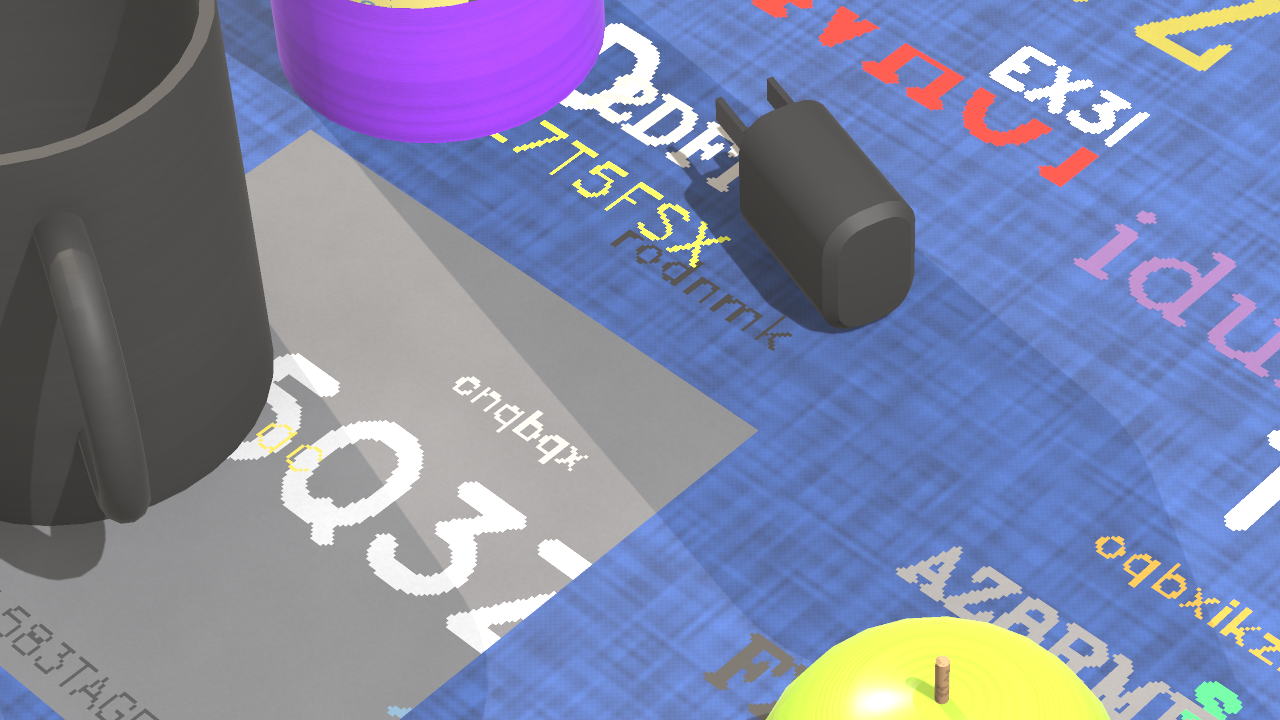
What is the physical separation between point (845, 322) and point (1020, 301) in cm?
3.9

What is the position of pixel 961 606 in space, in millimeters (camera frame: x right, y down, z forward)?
(64, 49, 740)

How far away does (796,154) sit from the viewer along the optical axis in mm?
784

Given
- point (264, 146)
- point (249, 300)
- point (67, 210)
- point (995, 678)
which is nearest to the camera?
point (995, 678)

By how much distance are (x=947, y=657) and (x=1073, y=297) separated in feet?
0.584

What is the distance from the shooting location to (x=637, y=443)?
774mm

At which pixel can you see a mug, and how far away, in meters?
(123,255), 0.719 meters

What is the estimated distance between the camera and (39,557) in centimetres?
75.9

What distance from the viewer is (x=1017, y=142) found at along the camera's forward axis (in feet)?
2.730

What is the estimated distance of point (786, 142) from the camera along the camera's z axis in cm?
78.7

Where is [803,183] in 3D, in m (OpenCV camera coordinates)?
(0.034, -0.037, 0.780)

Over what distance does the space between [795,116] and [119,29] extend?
5.62 inches

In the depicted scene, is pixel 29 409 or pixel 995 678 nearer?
pixel 995 678

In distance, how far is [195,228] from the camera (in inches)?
28.77

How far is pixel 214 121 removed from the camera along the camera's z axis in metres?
0.726

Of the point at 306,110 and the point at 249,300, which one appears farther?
the point at 306,110

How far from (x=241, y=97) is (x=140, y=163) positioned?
14.7 centimetres

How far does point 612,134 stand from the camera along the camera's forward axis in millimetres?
839
